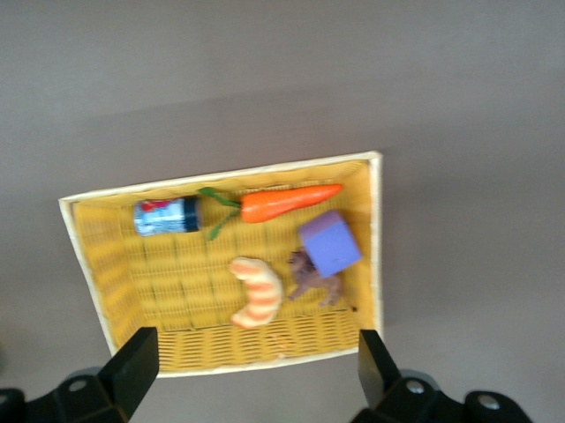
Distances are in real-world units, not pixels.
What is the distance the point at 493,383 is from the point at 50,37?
877 mm

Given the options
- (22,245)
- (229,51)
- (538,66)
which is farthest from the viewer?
(22,245)

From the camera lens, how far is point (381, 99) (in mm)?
460

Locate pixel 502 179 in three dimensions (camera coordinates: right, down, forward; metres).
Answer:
(0.325, -0.050, 0.505)

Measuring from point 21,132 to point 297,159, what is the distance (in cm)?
36.7

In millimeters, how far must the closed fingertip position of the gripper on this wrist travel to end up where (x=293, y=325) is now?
390

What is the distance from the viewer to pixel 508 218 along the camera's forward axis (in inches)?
20.64

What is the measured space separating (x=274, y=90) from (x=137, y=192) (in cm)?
21.8

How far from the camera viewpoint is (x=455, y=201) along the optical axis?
511 mm

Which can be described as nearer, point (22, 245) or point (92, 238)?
point (92, 238)

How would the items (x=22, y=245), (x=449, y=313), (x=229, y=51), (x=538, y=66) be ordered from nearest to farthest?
1. (x=229, y=51)
2. (x=538, y=66)
3. (x=22, y=245)
4. (x=449, y=313)

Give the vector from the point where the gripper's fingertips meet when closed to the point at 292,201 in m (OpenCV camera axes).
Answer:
(0.021, -0.075, 0.298)

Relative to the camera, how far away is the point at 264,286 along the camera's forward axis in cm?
48.4

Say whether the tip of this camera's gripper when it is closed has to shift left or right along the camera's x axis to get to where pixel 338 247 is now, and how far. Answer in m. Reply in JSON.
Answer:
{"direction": "right", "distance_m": 0.081}

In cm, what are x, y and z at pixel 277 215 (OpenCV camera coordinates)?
(-1.0, 0.4, 46.8)

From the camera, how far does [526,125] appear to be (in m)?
0.483

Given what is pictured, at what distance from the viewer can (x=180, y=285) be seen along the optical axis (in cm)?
51.9

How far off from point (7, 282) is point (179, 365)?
285 mm

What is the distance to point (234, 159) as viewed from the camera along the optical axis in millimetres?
472

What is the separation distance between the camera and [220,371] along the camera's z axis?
498 millimetres

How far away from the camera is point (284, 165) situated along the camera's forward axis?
41.2 centimetres

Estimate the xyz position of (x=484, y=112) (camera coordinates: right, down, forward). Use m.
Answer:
(0.279, -0.141, 0.474)

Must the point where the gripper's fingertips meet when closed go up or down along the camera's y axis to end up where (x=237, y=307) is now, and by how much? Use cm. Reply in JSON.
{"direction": "down", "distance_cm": 9.0}

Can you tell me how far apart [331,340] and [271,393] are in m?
0.178

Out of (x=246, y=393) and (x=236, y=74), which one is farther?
(x=246, y=393)

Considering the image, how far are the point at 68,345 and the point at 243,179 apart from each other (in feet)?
1.339

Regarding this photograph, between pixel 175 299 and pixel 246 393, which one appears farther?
pixel 246 393
